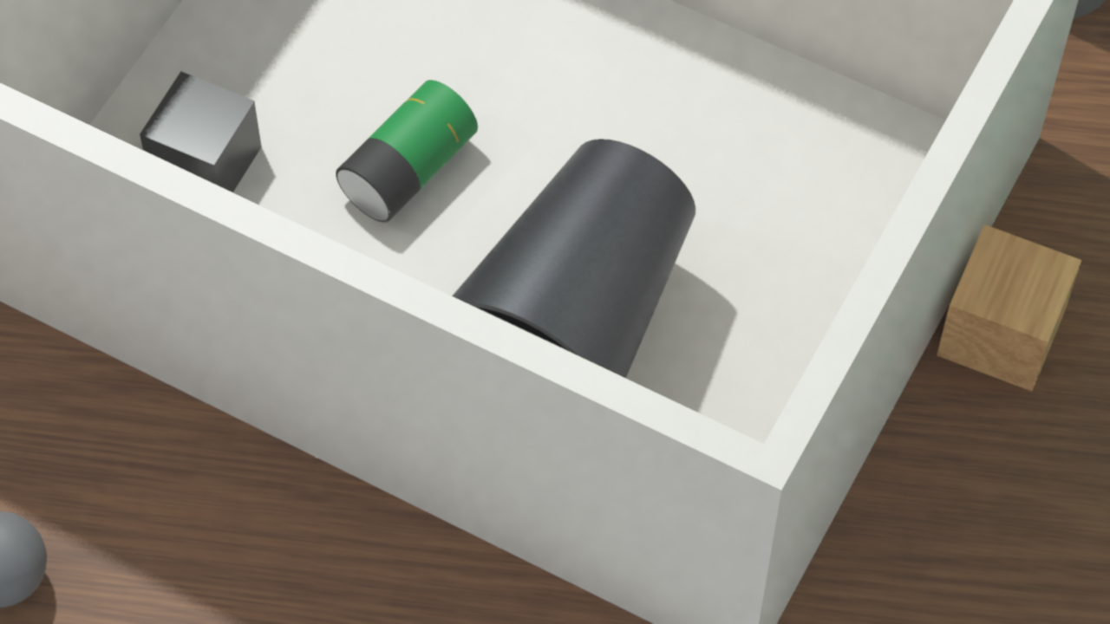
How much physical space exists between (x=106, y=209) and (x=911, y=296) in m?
0.321

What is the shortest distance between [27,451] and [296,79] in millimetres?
220

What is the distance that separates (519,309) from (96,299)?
0.185 meters

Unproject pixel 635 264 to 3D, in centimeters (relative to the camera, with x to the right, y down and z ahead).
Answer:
(3.4, -2.0, 117.3)

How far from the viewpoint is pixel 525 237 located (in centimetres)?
117.2

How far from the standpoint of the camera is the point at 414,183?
124.7 centimetres

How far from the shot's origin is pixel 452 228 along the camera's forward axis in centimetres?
126.0

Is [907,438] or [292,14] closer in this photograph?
[907,438]

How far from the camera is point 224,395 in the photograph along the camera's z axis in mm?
1202

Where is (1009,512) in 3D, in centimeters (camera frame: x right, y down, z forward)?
(19.4, 8.6, 119.5)

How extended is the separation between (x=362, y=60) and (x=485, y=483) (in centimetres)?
25.8

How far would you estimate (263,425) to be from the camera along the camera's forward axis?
47.52 inches

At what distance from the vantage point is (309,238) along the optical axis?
106.2 cm

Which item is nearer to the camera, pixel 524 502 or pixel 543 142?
pixel 524 502

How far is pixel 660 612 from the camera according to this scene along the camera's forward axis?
1.155 metres

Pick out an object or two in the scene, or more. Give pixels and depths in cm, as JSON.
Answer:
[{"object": "block", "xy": [204, 131], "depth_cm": 124.1}, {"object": "cube", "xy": [1008, 307], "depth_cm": 119.4}]

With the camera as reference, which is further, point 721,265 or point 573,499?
point 721,265

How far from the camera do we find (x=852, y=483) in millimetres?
1199
